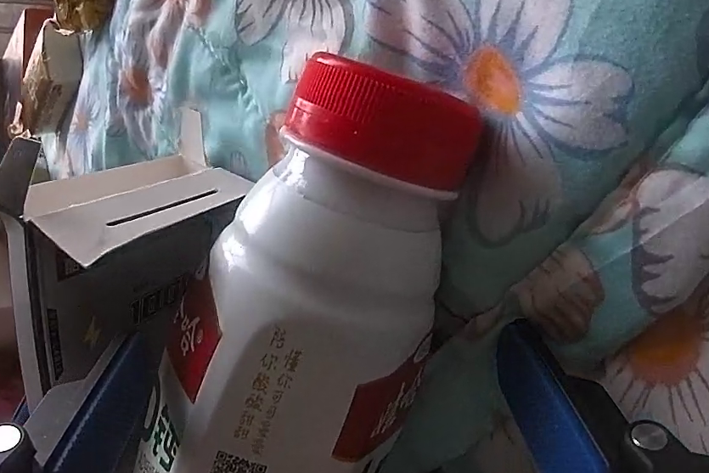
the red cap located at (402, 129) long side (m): 0.038
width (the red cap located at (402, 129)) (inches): 0.7
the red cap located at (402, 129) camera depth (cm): 9.6
